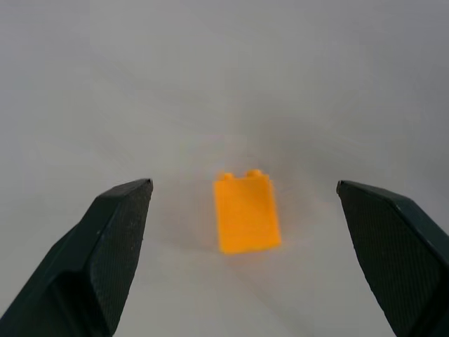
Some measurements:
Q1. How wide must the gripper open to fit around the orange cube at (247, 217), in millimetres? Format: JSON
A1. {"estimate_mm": 29}

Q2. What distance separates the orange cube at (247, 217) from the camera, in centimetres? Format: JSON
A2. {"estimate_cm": 13.4}

